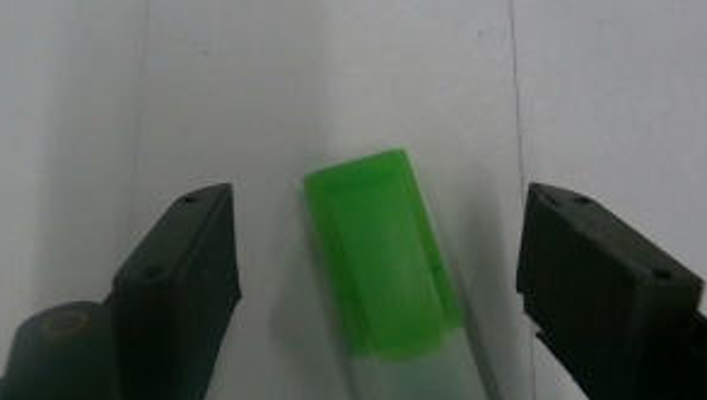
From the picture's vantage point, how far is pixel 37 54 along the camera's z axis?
4.86 inches

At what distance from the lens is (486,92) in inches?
4.81

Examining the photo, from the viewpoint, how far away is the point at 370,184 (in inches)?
4.10

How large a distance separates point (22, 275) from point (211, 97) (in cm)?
5.9

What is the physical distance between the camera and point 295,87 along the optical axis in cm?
12.3

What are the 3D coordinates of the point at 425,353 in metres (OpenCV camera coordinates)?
(0.014, 0.029, 0.100)

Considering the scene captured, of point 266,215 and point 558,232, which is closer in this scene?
point 558,232

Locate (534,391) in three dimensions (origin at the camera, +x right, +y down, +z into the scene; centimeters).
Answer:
(3.8, 4.0, 11.2)

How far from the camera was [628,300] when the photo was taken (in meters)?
0.07

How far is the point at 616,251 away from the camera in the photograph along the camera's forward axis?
71 millimetres

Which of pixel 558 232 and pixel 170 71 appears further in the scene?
pixel 170 71

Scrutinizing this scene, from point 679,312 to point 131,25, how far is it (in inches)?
4.94

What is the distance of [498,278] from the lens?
115 mm

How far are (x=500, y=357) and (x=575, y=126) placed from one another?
2.14 inches

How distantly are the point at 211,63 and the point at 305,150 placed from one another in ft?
0.10

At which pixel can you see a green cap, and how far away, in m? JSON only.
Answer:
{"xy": [389, 271], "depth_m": 0.102}

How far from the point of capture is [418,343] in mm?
100
